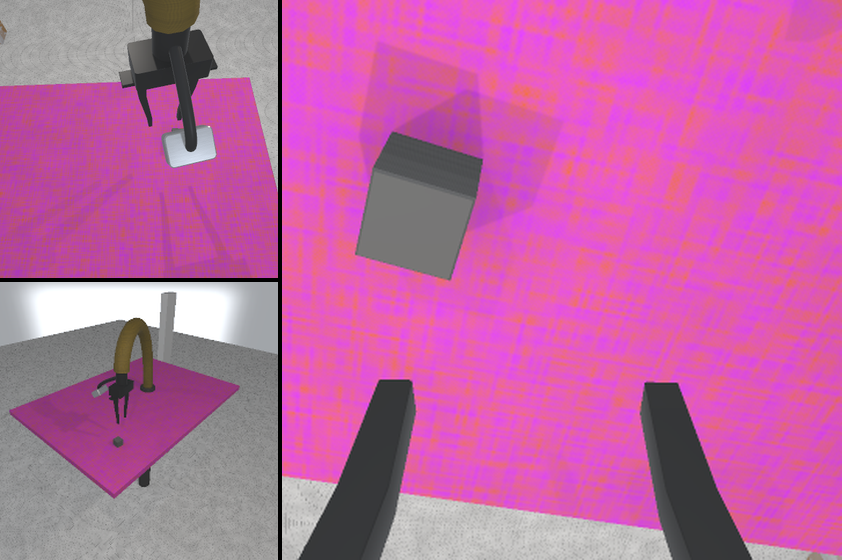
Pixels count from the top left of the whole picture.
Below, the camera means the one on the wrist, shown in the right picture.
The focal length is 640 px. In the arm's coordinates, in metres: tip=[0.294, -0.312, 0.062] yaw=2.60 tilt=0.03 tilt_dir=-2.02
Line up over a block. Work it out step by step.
Block: pixel (417, 205)
Spot straight below the gripper: (531, 180)
Error right in the picture: about -0.033 m
Error up in the picture: about 0.006 m, ignoring height (the point only appears below the landing spot because of the viewpoint)
Picture right, in the arm's axes = (cos(yaw), sin(yaw)) = (cos(2.60), sin(2.60)) = (-0.857, 0.516)
Picture up, in the arm's axes = (-sin(yaw), cos(yaw)) = (-0.516, -0.857)
Move = error right * picture right + error up * picture up = -0.033 * (-0.857, 0.516) + 0.006 * (-0.516, -0.857) = (0.025, -0.022) m
Target = tip + move = (0.294, -0.312) + (0.025, -0.022) = (0.319, -0.334) m
Distance to move = sqrt(0.025^2 + (-0.022)^2) = 0.033 m
Lined up before the move (within 0.02 m)? 0.033 >= 0.02, so no
